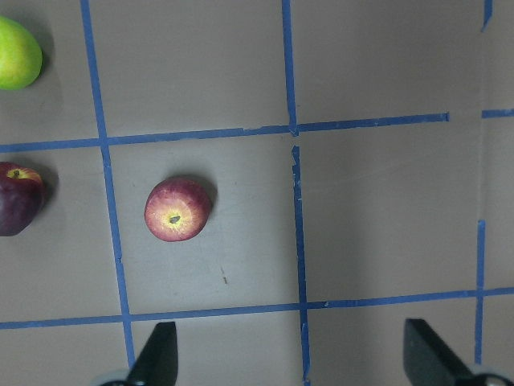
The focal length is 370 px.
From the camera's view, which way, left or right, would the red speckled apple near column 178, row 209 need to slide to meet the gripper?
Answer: right
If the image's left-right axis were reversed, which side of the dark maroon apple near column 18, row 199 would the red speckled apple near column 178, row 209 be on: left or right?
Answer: left
